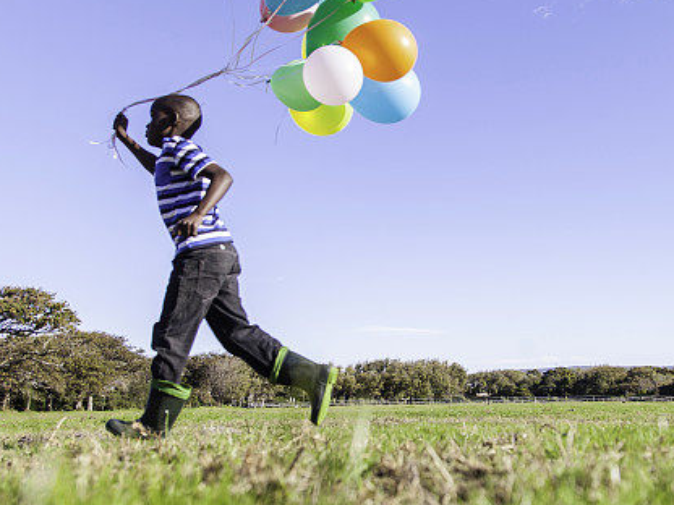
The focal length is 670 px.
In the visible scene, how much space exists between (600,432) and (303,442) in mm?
1832

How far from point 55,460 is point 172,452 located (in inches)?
22.7

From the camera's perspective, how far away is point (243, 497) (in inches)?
78.2

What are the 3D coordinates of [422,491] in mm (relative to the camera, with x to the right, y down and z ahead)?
(256, 712, 1944)

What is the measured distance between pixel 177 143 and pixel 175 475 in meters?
2.95

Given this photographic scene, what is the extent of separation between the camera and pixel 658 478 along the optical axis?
210cm

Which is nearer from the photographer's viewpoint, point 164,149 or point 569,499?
point 569,499

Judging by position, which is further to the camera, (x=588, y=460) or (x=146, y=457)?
(x=146, y=457)

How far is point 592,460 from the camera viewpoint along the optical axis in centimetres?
237

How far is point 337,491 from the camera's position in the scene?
205cm

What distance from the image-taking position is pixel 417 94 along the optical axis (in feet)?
20.9

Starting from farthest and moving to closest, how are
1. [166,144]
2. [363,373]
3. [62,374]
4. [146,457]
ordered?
[363,373]
[62,374]
[166,144]
[146,457]

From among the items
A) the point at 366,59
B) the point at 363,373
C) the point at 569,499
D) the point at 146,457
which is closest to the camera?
the point at 569,499

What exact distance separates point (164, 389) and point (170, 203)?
4.26 feet

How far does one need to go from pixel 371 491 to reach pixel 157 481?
68 cm

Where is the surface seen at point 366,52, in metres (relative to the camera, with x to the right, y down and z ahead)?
(0.27, -1.68, 5.69)

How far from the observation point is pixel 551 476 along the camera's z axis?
2.11 meters

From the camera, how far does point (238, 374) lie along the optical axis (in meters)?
50.8

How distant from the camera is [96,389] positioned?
45399mm

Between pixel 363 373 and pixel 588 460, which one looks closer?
pixel 588 460

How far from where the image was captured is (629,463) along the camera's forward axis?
2352 mm

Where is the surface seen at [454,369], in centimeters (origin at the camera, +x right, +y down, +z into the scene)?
(1155, 1148, 6387)

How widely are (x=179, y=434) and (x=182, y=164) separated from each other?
1.92m
